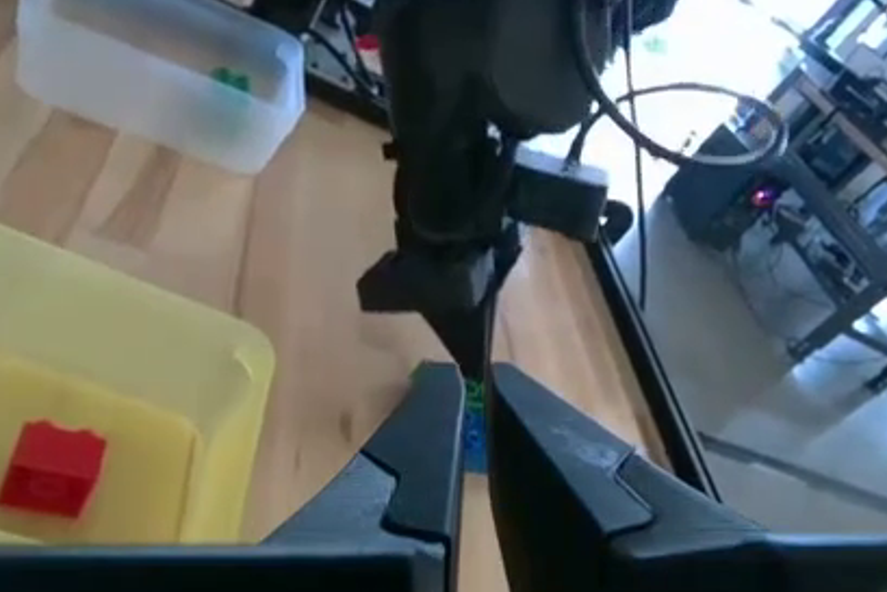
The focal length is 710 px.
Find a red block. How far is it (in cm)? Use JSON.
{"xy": [57, 458], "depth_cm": 27.2}
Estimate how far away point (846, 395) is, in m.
3.123
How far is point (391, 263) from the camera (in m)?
0.333
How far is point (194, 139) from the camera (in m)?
0.490
